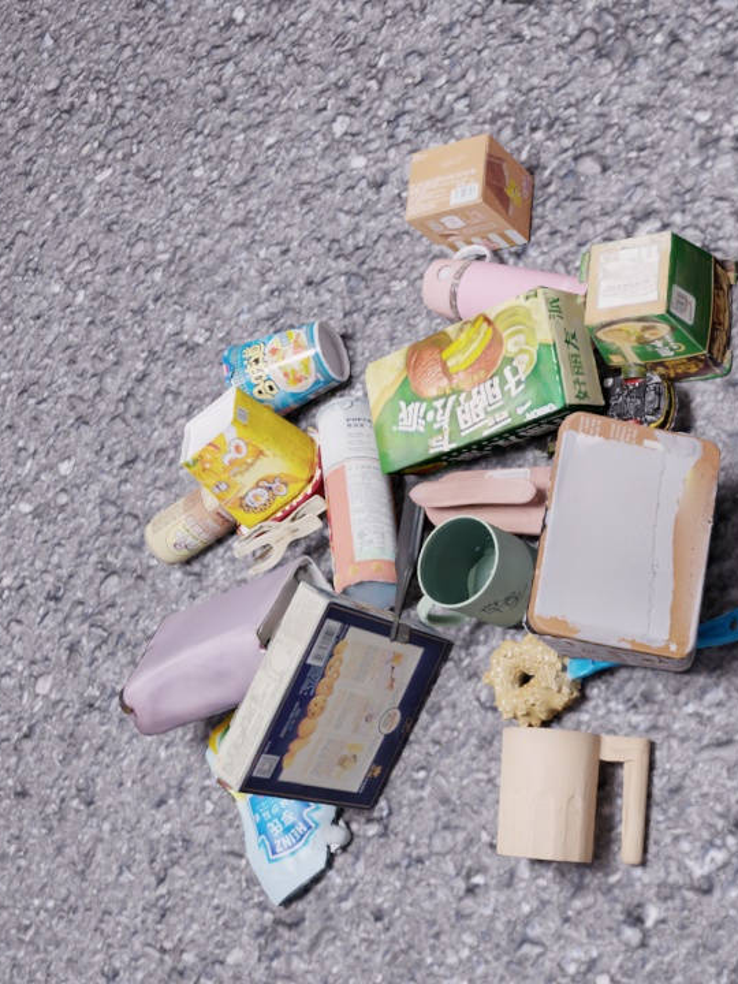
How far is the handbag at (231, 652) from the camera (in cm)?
123.7
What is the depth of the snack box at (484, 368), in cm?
117.5
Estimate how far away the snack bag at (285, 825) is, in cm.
122.7
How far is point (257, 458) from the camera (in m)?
1.232
